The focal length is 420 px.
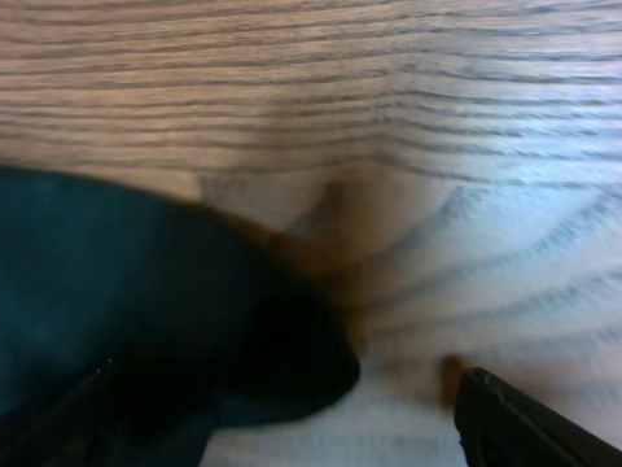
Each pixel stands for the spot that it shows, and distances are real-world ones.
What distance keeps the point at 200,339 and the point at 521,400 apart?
72 mm

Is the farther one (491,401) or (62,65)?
(62,65)

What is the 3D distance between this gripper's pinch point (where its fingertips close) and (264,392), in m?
0.013

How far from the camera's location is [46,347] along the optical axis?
0.372 feet

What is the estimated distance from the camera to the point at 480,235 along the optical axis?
0.332 feet

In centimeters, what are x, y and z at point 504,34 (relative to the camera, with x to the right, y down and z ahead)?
(4.4, -4.6, 9.8)

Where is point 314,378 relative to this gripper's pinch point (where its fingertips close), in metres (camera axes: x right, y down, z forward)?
(0.006, 0.002, 0.009)

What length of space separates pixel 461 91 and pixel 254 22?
0.056 m

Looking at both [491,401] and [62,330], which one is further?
[62,330]

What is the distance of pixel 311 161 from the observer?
109 mm

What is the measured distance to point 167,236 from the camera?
107mm

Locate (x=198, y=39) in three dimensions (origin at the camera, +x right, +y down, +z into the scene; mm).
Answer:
(-31, -53, 114)

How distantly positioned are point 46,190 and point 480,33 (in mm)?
118

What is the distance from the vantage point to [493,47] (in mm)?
98

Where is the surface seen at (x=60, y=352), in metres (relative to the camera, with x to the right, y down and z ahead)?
(-0.070, 0.033, 0.113)

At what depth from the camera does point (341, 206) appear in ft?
0.354

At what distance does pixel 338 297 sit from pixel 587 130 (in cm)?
6.8

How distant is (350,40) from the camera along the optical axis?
4.15 inches

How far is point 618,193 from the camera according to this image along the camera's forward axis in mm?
95

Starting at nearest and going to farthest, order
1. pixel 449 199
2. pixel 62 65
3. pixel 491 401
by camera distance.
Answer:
pixel 491 401 < pixel 449 199 < pixel 62 65

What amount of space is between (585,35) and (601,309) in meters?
0.061

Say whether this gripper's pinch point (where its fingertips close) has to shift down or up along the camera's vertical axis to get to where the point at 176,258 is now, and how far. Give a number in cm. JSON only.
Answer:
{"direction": "up", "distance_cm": 2.7}

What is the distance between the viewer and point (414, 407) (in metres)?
0.107

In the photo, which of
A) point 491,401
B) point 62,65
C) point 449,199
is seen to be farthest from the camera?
point 62,65

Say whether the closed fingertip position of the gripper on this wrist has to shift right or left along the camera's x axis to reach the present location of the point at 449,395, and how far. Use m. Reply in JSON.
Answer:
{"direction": "right", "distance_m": 0.039}

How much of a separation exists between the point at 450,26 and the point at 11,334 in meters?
0.142

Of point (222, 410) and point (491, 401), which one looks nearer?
point (491, 401)
